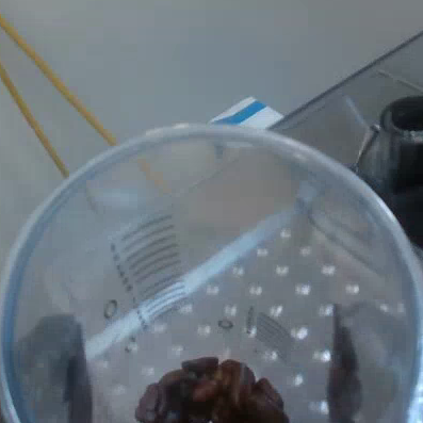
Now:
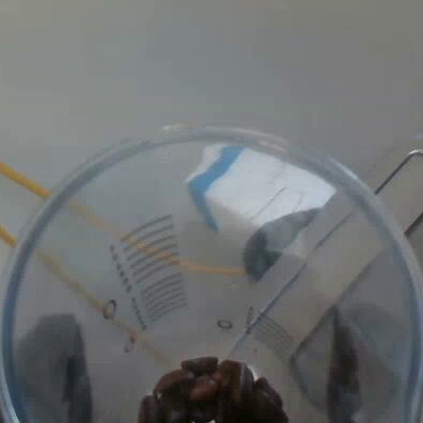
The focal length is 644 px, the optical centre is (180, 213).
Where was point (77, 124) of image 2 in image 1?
[127, 64]
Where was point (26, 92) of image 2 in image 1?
[90, 26]
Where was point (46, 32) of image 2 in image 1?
out of view
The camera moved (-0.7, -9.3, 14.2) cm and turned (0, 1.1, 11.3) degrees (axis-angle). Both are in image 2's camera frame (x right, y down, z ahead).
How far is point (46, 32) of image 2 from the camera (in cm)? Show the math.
Same point in image 1: out of view, so can't triangulate
Estimated depth ~ 83.5 cm
